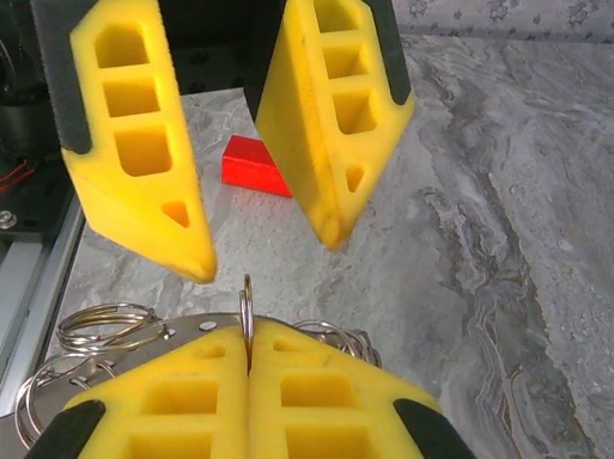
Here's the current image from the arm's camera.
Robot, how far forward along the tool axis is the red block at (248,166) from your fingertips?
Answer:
10.3 in.
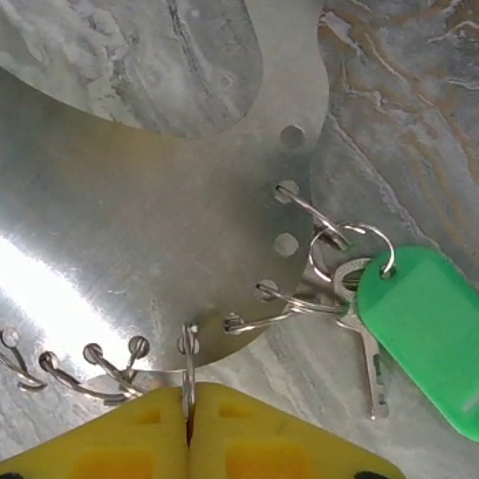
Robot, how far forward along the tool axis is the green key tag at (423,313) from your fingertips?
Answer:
0.9 in.
